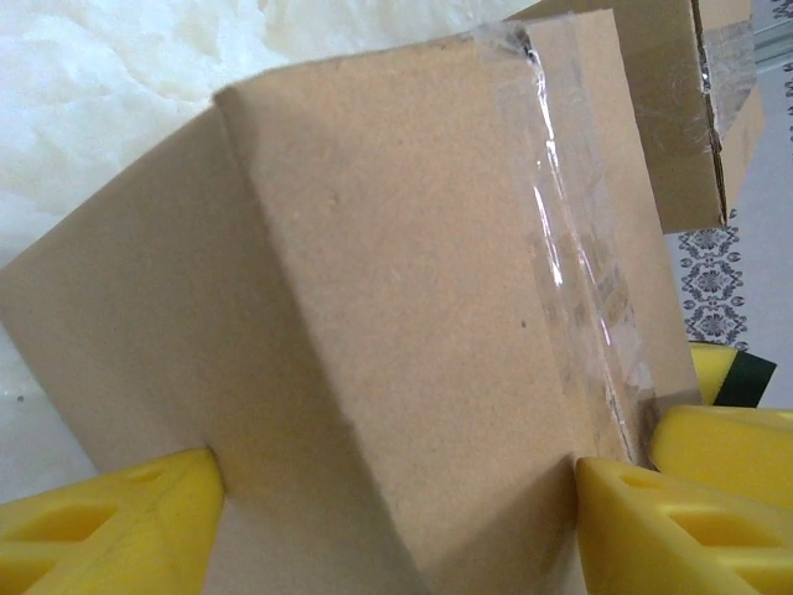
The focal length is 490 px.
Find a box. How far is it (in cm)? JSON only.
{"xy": [381, 284], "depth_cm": 6.3}
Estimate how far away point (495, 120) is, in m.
0.079
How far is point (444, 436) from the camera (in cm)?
6.9
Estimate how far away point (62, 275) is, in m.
0.108
